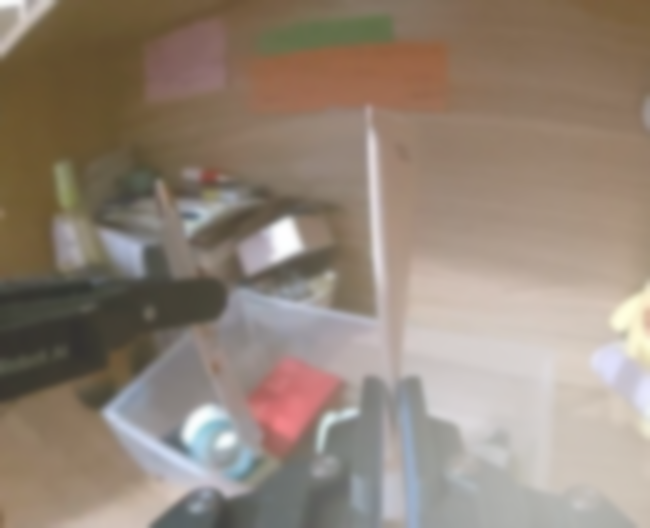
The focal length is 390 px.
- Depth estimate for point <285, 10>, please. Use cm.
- It's about 32.9 cm away.
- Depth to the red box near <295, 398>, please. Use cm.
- Approximately 27.8 cm.
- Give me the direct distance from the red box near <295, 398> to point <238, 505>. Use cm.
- Around 21.7 cm.
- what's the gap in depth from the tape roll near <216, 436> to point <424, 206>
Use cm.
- 14.3 cm more distance.
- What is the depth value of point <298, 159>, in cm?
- Around 39.7 cm.
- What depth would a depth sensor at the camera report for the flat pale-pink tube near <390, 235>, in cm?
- 10.5 cm, roughly.
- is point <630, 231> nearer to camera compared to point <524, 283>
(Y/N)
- Y.
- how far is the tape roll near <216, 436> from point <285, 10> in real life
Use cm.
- Just about 37.4 cm.
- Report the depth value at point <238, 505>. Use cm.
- It's about 6.7 cm away.
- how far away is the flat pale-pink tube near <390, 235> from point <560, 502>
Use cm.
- Somewhere around 7.9 cm.
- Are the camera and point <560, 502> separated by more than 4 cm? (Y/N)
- Y.
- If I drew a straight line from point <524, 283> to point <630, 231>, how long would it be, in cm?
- Somewhere around 11.8 cm.
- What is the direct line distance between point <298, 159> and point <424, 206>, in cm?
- roughly 13.9 cm
